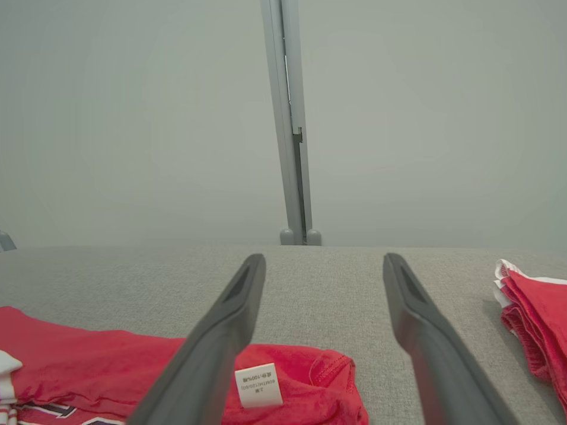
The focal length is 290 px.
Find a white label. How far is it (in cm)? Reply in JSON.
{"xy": [257, 381], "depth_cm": 18.5}
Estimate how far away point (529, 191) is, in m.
0.672
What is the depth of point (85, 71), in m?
0.686
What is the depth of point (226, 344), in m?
0.072
